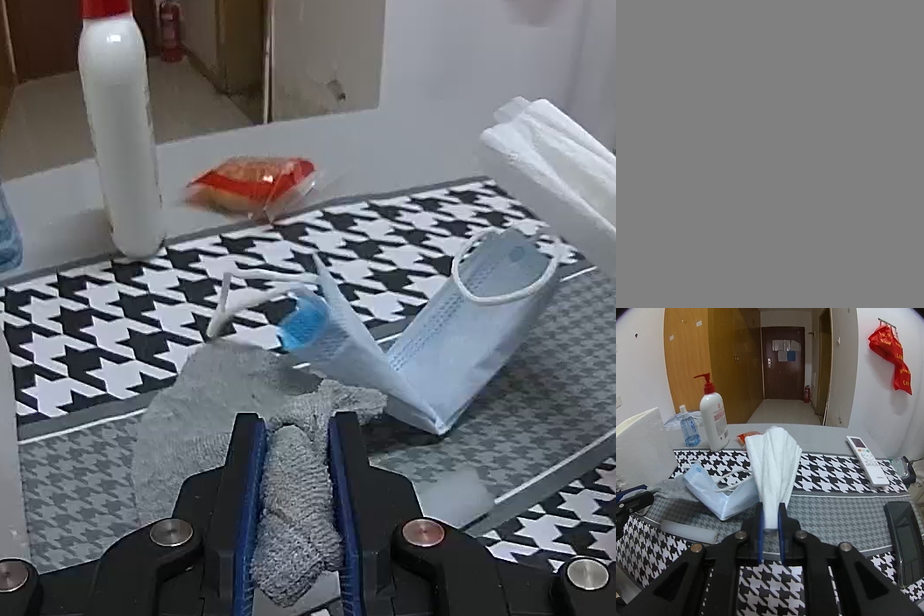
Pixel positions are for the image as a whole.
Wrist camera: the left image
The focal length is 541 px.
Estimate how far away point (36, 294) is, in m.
0.305
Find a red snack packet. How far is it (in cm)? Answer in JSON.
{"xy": [254, 184], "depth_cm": 36.2}
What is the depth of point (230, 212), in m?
0.375
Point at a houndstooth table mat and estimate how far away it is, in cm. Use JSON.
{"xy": [133, 311], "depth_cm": 29.3}
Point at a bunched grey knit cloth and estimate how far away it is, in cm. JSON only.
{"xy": [291, 501], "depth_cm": 9.7}
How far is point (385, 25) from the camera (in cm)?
125.6
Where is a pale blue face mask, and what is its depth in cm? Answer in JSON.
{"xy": [430, 336], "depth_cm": 22.8}
